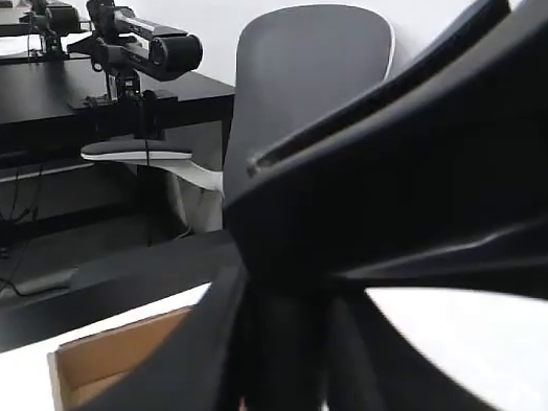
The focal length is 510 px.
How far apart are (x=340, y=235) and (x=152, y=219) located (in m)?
2.337

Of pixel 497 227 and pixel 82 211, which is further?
pixel 82 211

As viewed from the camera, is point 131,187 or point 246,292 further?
point 131,187

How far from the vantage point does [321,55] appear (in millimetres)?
991

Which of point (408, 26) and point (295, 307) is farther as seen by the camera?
point (408, 26)

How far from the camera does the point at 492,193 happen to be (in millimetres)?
85

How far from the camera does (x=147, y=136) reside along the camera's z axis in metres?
1.298

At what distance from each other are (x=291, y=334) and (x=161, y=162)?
1224mm

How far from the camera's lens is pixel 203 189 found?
75.20 inches

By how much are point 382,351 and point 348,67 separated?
89.9cm

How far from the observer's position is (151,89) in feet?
4.504

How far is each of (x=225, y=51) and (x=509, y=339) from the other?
1.147 m

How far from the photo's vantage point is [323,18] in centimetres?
99.5

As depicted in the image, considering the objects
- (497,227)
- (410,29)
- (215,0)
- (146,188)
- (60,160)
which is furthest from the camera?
(60,160)

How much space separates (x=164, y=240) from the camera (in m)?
2.169

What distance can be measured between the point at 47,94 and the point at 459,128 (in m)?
1.535

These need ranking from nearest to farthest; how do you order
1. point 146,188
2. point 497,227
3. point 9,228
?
point 497,227 → point 9,228 → point 146,188

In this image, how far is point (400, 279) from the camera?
0.308 feet

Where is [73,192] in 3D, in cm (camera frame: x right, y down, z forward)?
(-96.3, -6.3, 251.0)

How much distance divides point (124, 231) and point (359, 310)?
2.267m

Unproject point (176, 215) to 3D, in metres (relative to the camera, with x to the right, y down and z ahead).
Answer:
(-0.417, 0.043, 2.216)

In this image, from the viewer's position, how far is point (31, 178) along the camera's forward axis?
8.932ft

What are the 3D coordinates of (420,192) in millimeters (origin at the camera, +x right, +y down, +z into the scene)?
(25, -2, 88)
